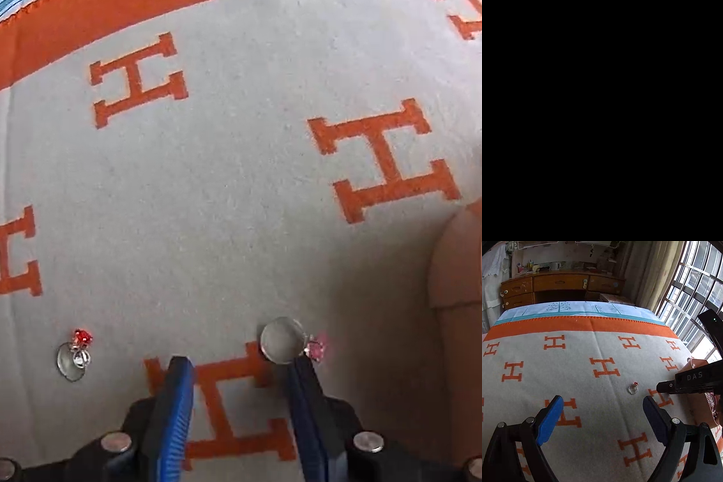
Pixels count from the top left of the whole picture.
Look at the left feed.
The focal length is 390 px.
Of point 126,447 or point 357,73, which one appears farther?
point 357,73

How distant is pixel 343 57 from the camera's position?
14.9 centimetres

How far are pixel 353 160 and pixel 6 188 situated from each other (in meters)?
0.16

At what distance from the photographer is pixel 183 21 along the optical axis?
0.17 metres

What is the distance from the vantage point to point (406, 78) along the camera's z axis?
0.463 feet

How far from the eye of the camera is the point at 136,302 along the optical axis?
0.470 feet

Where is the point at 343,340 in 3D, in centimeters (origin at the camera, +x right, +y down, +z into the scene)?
(3.5, 3.3, 12.5)

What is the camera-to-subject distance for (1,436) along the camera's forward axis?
0.471ft

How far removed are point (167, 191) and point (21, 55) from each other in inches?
5.96

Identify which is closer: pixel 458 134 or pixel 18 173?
pixel 458 134

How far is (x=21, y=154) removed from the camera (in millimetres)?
174

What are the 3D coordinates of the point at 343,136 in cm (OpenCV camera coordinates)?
(3.9, -4.0, 14.1)

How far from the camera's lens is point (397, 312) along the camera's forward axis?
0.406ft

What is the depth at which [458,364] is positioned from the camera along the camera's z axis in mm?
101

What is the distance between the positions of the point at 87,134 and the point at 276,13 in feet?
0.34

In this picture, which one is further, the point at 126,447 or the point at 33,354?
the point at 33,354

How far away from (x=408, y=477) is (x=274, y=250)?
9.0cm
